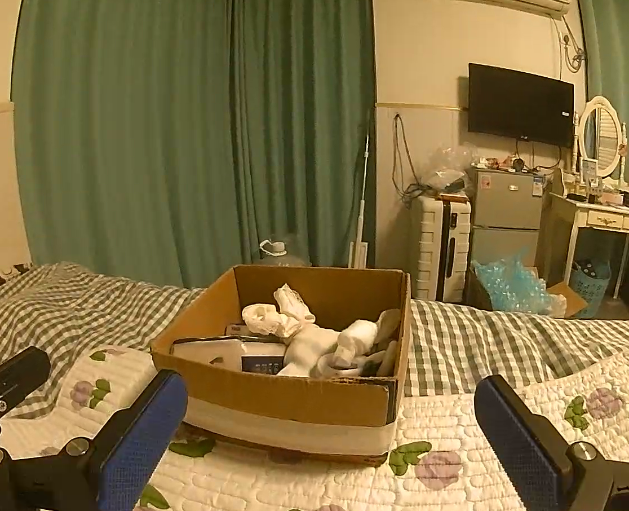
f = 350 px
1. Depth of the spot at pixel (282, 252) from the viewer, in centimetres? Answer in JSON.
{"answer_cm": 158.6}
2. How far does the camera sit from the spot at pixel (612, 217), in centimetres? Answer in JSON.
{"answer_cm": 134.4}
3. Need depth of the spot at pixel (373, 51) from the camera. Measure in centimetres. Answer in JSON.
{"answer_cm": 178.3}
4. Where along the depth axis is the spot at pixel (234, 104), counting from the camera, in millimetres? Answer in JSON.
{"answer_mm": 1943}
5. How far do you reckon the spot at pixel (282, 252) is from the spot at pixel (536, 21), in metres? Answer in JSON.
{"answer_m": 2.093}
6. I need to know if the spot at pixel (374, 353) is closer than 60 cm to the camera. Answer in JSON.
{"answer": true}
